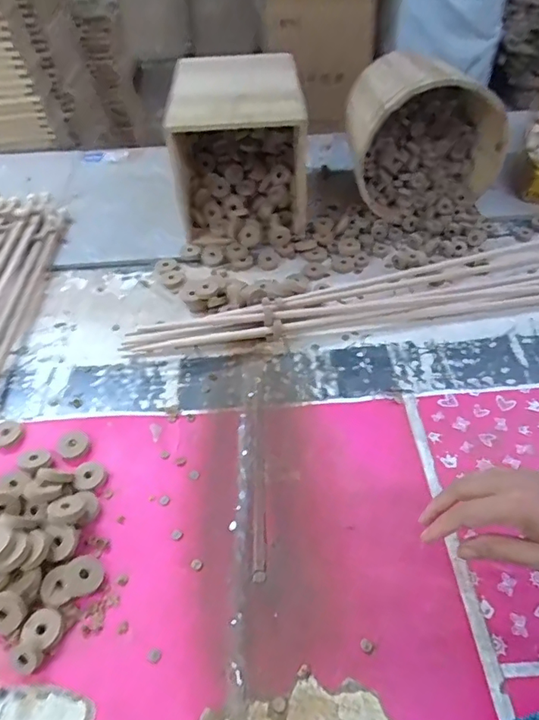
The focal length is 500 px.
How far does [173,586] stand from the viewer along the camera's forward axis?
47.9 cm

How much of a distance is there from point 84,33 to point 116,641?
65.85 inches

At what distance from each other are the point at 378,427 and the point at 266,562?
0.200 metres

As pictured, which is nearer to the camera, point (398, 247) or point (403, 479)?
point (403, 479)

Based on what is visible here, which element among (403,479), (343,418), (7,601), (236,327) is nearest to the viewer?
(7,601)

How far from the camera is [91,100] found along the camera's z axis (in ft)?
5.318

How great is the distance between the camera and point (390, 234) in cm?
81.7

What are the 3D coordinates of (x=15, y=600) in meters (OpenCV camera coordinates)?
(-0.229, 0.217, 0.452)

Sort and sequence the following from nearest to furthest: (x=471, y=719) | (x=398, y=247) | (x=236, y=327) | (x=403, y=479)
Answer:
(x=471, y=719)
(x=403, y=479)
(x=236, y=327)
(x=398, y=247)

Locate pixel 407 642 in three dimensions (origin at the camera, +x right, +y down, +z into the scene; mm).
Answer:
(120, 246, 436)

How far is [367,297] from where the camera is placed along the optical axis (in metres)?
0.717

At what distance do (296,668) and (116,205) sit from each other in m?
0.805

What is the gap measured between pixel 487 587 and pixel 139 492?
359mm

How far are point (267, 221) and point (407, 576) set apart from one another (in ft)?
1.857

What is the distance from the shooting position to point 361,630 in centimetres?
44.4

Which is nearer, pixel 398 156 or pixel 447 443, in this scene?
pixel 447 443

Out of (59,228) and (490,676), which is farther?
(59,228)

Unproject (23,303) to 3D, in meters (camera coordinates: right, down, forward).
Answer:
(-0.368, -0.085, 0.751)

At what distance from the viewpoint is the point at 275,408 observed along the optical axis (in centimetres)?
61.3

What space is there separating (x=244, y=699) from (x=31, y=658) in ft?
0.611

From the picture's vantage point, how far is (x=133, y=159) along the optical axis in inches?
41.26

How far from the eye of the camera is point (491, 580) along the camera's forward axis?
1.535ft

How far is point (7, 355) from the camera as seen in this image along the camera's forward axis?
2.276 ft
